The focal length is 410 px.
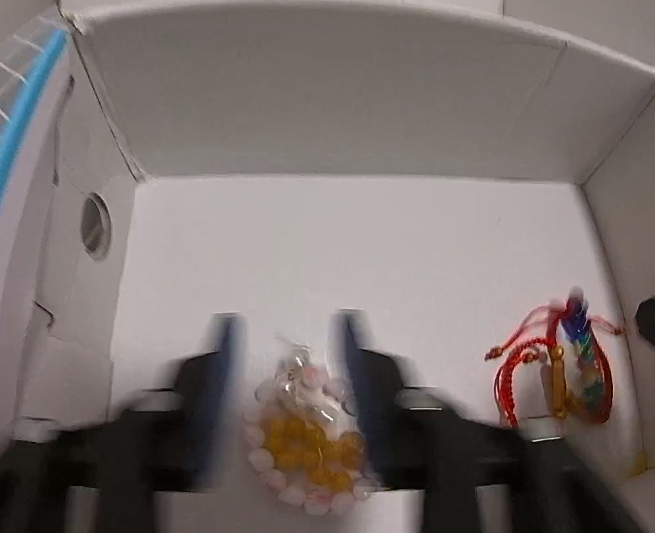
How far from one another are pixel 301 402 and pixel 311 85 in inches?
5.94

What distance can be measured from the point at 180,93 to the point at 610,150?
0.284m

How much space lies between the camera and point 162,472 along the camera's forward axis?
2.56 inches

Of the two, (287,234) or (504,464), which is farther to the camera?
(287,234)

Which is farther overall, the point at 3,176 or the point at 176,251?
the point at 176,251

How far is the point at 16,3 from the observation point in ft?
1.624

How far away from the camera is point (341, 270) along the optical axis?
8.76 inches

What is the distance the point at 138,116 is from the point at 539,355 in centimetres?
25.9

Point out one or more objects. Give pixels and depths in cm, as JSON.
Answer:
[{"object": "open white cardboard box", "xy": [355, 95], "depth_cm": 18.8}]

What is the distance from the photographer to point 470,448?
69 millimetres

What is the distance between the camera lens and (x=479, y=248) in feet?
0.781

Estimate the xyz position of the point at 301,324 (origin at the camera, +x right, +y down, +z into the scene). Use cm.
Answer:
(-1.3, 3.0, 20.8)

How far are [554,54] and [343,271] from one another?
16.5 cm

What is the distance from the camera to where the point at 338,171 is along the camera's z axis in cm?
24.4

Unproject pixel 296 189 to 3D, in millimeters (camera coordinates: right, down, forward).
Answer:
(-18, -46, 240)

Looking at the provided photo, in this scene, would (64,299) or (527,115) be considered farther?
(527,115)

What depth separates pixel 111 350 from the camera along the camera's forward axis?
0.189 metres

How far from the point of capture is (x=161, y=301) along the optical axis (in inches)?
8.00
